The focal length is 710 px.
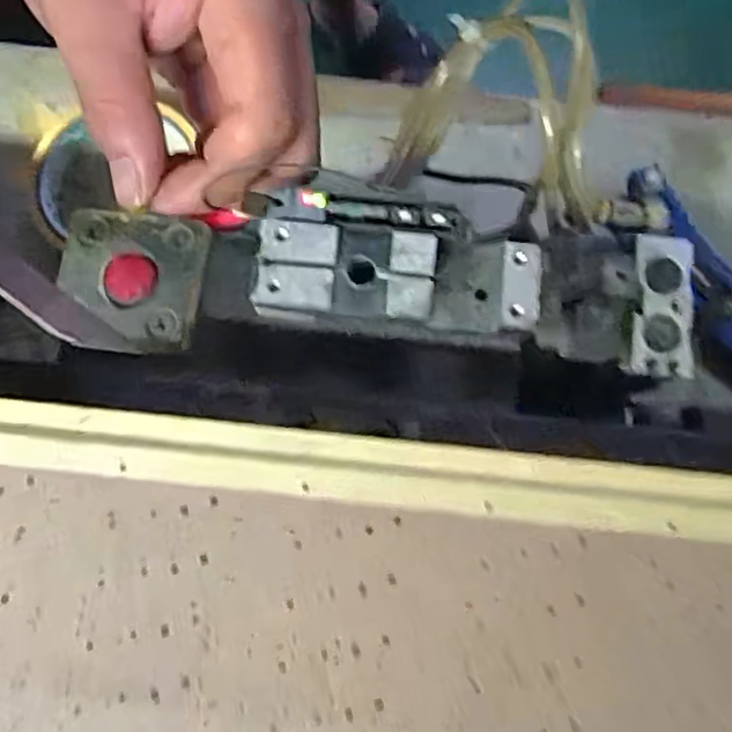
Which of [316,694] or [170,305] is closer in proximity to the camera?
[316,694]

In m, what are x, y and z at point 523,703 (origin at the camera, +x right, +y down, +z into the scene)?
(0.036, 0.074, 0.170)

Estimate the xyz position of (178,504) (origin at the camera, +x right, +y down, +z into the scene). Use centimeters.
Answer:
(-4.4, 3.1, 17.5)

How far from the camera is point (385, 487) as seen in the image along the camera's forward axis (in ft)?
0.571

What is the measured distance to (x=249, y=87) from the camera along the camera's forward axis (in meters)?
0.200

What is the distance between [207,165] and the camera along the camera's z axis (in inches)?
8.20

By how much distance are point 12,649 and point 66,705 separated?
1.8 centimetres

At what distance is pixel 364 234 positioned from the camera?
202mm

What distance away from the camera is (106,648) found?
0.567 ft

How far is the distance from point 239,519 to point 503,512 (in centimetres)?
6.2

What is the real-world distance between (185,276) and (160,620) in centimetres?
9.4

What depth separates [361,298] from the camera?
0.202 m

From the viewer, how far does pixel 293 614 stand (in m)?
0.172

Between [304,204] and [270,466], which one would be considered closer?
[270,466]

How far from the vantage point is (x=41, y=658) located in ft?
0.569

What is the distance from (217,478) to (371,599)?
0.149 ft

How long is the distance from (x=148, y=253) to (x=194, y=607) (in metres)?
0.101

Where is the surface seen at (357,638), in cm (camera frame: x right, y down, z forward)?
(-0.1, 6.0, 17.2)

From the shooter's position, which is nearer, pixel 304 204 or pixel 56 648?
pixel 56 648

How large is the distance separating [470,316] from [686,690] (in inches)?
4.19

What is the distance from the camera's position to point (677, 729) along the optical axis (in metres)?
0.171
